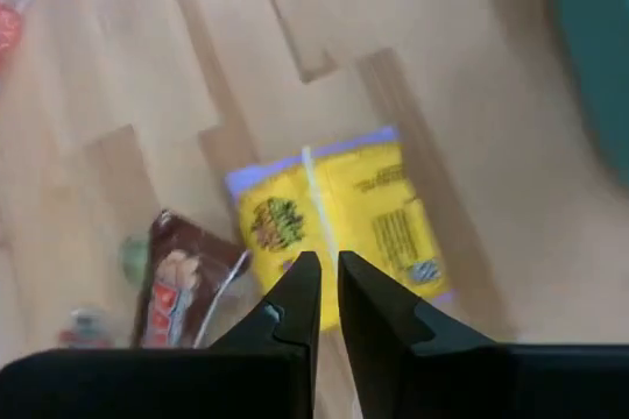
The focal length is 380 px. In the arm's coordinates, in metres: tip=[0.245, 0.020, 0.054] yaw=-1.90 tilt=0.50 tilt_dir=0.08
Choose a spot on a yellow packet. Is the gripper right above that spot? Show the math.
Yellow packet: pixel (337, 221)
Spot straight below the gripper: (352, 262)
Offset right in the picture ~ -0.006 m
Offset up in the picture ~ 0.017 m
Picture right, in the arm's axes = (cos(yaw), sin(yaw)) = (cos(-1.90), sin(-1.90)) = (-0.323, -0.946)
Picture up, in the arm's axes = (-sin(yaw), cos(yaw)) = (0.946, -0.323)
Move = offset right * picture right + offset up * picture up = -0.006 * (-0.323, -0.946) + 0.017 * (0.946, -0.323) = (0.018, 0.000) m
New position = tip + move = (0.245, 0.020) + (0.018, 0.000) = (0.263, 0.020) m
Length of the move = sqrt(0.018**2 + 0.000**2) = 0.018 m
Lined up (within 0.02 m)? 0.018 < 0.02, so yes
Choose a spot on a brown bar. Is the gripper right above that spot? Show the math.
Brown bar: pixel (179, 296)
Spot straight below the gripper: (352, 262)
Offset right in the picture ~ -0.062 m
Offset up in the picture ~ -0.012 m
Picture right, in the arm's axes = (cos(yaw), sin(yaw)) = (cos(-1.90), sin(-1.90)) = (-0.323, -0.946)
Picture up, in the arm's axes = (-sin(yaw), cos(yaw)) = (0.946, -0.323)
Move = offset right * picture right + offset up * picture up = -0.062 * (-0.323, -0.946) + (-0.012) * (0.946, -0.323) = (0.009, 0.063) m
New position = tip + move = (0.245, 0.020) + (0.009, 0.063) = (0.254, 0.083) m
Length of the move = sqrt(0.009**2 + 0.063**2) = 0.064 m
Lined up (within 0.02 m)? 0.064 >= 0.02, so no
